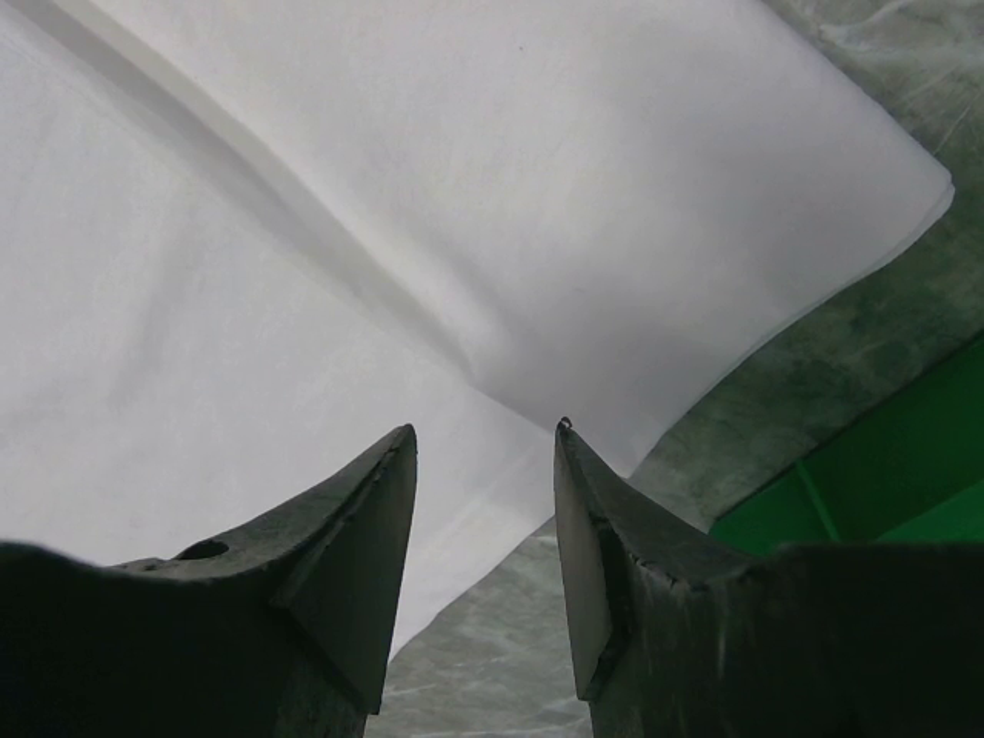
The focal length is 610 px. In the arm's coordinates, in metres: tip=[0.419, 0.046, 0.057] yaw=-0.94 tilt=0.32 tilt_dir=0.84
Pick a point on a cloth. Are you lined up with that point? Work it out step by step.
Cloth: at (305, 226)
Going straight down, the gripper lands at: (497, 352)
Offset right in the picture ≈ -0.052 m
Offset up in the picture ≈ 0.038 m
Picture right, in the arm's axes = (cos(yaw), sin(yaw)) = (cos(-0.94), sin(-0.94)) = (0.590, -0.808)
Picture up, in the arm's axes = (-sin(yaw), cos(yaw)) = (0.808, 0.590)
Move = offset right * picture right + offset up * picture up = -0.052 * (0.590, -0.808) + 0.038 * (0.808, 0.590) = (0.000, 0.064) m
New position = tip + move = (0.419, 0.046) + (0.000, 0.064) = (0.419, 0.110) m
Distance to move = sqrt(0.000^2 + 0.064^2) = 0.064 m
Lined up (within 0.02 m)? 0.064 >= 0.02, so no
